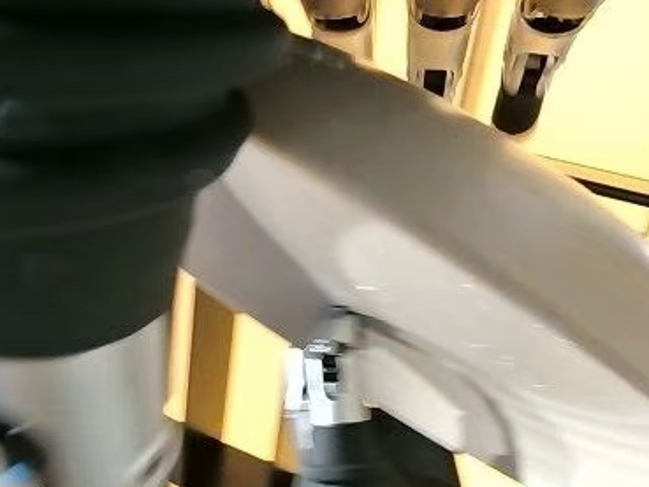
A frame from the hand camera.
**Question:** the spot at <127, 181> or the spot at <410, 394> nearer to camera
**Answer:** spot at <127, 181>

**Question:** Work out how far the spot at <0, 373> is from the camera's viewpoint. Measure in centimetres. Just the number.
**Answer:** 6.3

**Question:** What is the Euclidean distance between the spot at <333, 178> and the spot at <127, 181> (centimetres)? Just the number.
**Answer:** 2.2

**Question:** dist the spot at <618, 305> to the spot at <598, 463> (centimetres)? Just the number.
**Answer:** 8.5

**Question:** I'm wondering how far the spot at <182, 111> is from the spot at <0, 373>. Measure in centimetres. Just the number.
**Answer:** 3.6

